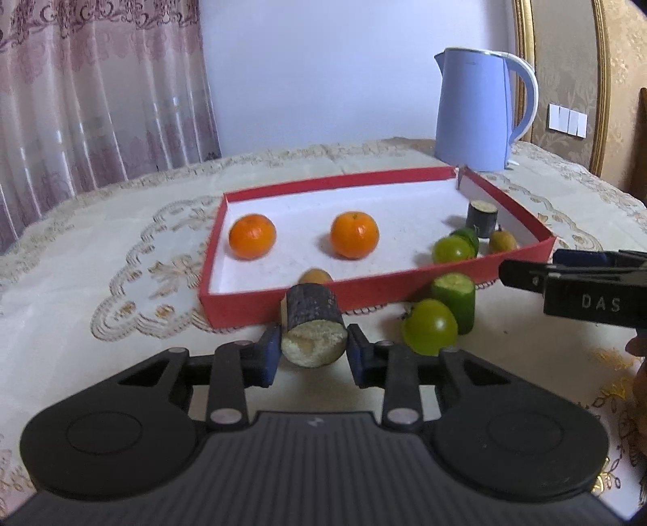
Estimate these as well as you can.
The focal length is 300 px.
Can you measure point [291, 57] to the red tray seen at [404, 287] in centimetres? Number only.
111.7

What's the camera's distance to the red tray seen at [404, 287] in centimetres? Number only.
20.7

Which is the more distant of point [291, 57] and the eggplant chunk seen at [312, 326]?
point [291, 57]

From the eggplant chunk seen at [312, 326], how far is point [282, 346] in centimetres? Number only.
1.8

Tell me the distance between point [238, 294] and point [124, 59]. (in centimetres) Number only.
101.3

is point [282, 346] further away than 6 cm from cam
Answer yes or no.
yes

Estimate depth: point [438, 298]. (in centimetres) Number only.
18.6

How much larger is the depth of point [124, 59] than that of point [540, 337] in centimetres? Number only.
50.8

